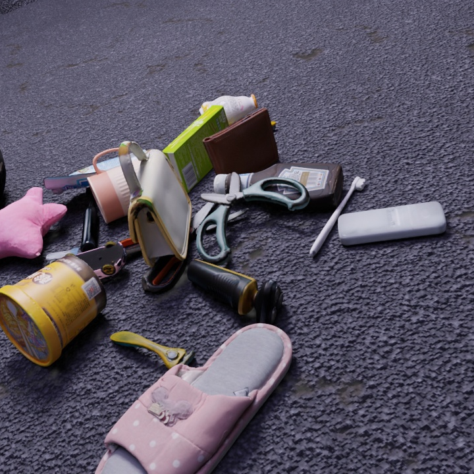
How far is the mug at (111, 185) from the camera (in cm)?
102.0
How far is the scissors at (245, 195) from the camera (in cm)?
87.5
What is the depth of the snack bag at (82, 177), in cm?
108.8
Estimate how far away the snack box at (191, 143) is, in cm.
105.5
